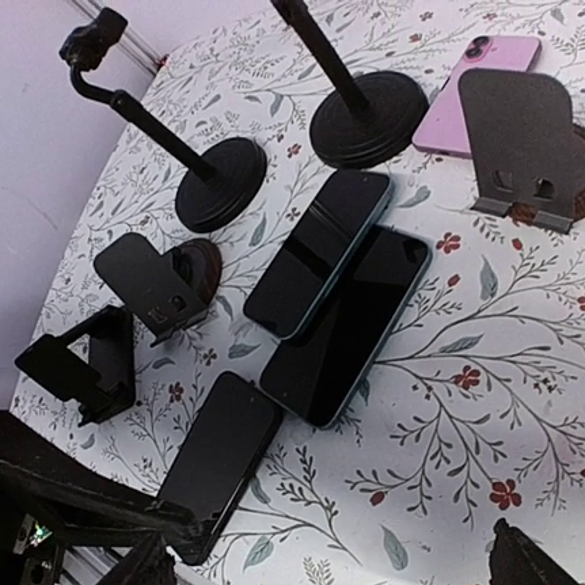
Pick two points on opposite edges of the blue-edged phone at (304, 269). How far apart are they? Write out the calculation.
True span ≈ 14.4 cm
Opposite edges: (266, 328), (369, 173)
Apparent span = √((369 − 266)² + (328 − 173)²) = 186 px
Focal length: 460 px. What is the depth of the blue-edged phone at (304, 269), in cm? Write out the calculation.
Depth = focal length × true span / apparent span = 460 × 14.4 / 186 = 35.6 cm
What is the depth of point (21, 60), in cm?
54.3
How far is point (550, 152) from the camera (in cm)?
22.7
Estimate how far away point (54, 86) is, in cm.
60.5
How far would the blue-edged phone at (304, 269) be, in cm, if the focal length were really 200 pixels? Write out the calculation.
Depth = focal length × true span / apparent span = 200 × 14.4 / 186 = 15.5 cm
